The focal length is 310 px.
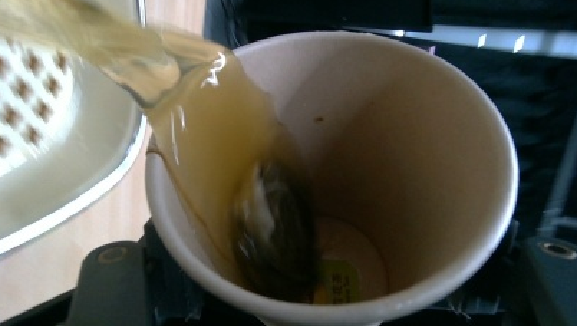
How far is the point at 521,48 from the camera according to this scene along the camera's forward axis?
5.646 feet

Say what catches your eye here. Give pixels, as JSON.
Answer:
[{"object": "liquid", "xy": [200, 115]}, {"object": "yellow tag", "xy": [339, 279]}, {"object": "dark tea bag", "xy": [274, 230]}, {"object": "cup", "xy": [385, 165]}]

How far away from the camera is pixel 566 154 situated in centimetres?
163.2

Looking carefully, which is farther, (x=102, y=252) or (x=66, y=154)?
(x=66, y=154)

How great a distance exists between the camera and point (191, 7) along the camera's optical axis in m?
0.39

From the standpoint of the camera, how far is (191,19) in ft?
1.28

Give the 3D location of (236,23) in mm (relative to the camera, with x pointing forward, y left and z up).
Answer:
(1932, 324, 863)

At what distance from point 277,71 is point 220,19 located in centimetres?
186.1

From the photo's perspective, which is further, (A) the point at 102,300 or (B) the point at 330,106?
(B) the point at 330,106

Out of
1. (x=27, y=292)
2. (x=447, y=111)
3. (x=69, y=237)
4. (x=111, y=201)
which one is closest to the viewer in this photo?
(x=447, y=111)

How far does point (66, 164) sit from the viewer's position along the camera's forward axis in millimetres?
253

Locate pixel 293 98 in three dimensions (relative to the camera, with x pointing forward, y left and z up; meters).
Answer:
(0.097, -0.002, 0.020)

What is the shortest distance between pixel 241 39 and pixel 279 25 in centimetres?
27.6

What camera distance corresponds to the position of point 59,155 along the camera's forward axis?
247 millimetres

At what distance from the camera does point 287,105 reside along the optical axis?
0.324 feet

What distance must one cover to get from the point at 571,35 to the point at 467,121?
2277mm

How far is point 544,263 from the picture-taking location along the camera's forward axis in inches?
2.38

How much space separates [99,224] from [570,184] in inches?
83.62
